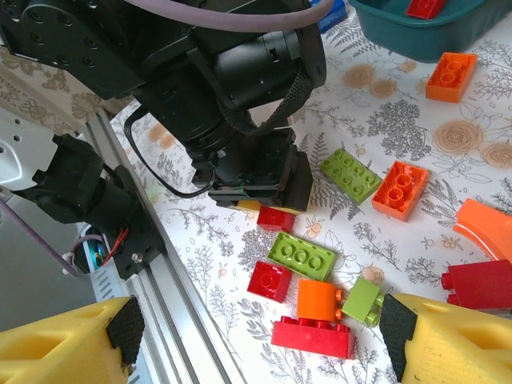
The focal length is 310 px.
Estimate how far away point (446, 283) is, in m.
0.234
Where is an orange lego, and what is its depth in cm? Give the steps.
Location: (397, 196)
Edges: (387, 214), (412, 166)
Apparent size = √((412 - 387)² + (214 - 166)²) = 54 px
Real size ≈ 5.1 cm
Depth = focal length × real size / apparent size = 310 × 5.1 / 54 = 29.3 cm
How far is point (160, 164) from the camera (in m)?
0.486
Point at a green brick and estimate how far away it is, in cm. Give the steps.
Location: (356, 180)
Edges: (339, 187), (360, 163)
Apparent size = √((360 - 339)² + (187 - 163)²) = 32 px
Real size ≈ 3.3 cm
Depth = focal length × real size / apparent size = 310 × 3.3 / 32 = 32.0 cm
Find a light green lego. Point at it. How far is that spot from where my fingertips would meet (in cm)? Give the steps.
Where the fingertips would meet: at (262, 310), depth ≈ 9.3 cm
Light green lego: at (363, 304), depth ≈ 24.4 cm
Forward = object depth - fingertip depth = 24.4 - 9.3 = 15.1 cm
Right of the fingertips ≈ 8.1 cm
Down from the fingertips ≈ 5.3 cm
Straight-line distance = √(forward² + right² + down²) = √(15.1² + 8.1² + 5.3²) = 17.9 cm
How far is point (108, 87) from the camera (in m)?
0.175
